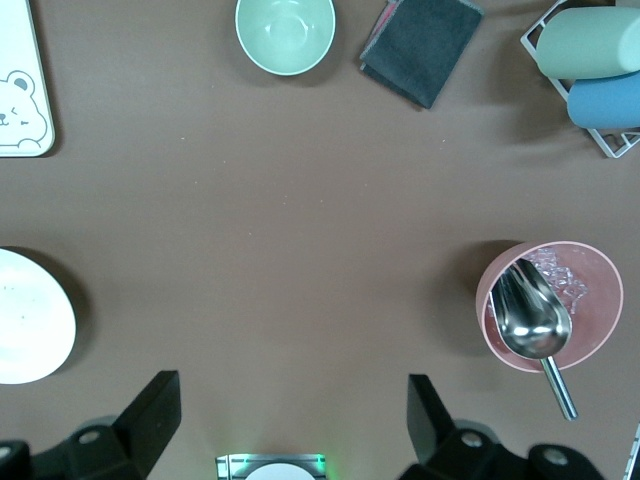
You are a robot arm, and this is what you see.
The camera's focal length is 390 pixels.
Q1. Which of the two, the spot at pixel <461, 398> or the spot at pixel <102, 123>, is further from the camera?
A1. spot at pixel <461, 398>

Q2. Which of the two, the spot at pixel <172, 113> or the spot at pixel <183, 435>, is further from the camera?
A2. spot at pixel <183, 435>

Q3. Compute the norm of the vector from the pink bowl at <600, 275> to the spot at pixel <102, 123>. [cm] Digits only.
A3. 73.9

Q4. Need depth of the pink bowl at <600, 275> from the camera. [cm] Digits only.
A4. 55.0

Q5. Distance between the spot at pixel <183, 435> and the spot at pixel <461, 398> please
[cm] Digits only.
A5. 49.6

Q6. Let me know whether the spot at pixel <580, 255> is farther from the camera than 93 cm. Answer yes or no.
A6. no

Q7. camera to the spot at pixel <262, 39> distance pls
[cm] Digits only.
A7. 50.3

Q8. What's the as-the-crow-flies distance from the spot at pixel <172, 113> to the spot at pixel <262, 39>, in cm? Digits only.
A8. 16.0

